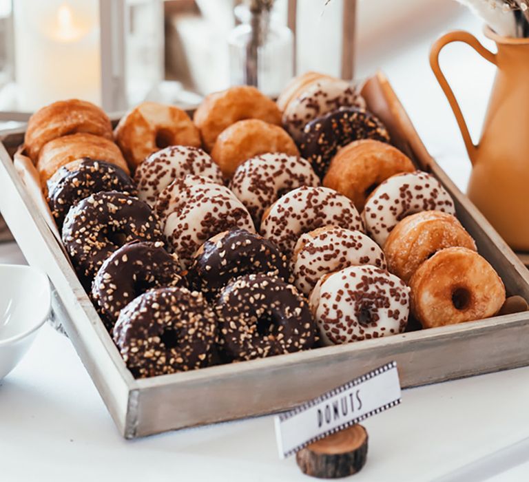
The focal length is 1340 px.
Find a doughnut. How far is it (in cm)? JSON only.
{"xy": [166, 332], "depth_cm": 104.7}
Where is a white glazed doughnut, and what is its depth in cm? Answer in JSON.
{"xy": [307, 215], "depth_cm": 119.3}
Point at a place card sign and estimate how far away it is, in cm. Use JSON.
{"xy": [337, 410], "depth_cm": 98.4}
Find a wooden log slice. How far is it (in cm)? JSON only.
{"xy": [335, 454], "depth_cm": 99.2}
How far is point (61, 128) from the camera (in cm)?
131.7
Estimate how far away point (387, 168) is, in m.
1.283
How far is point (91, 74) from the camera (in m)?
1.647
